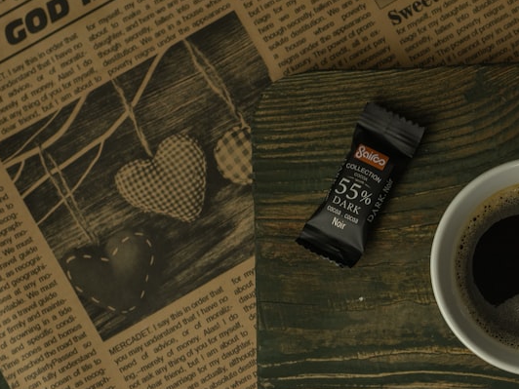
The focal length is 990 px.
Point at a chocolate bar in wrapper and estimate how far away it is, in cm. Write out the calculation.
Position in the image: (361, 184)
Endpoints: (324, 256), (398, 116)
Apparent span = sqrt((398 - 324)**2 + (256 - 116)**2) = 158 px
Actual span ~ 6.3 cm
Distance = focal length * actual span / apparent span = 990 * 6.3 / 158 = 39.5 cm
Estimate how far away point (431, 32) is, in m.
0.46
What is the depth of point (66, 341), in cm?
45.8
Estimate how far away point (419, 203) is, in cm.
39.5
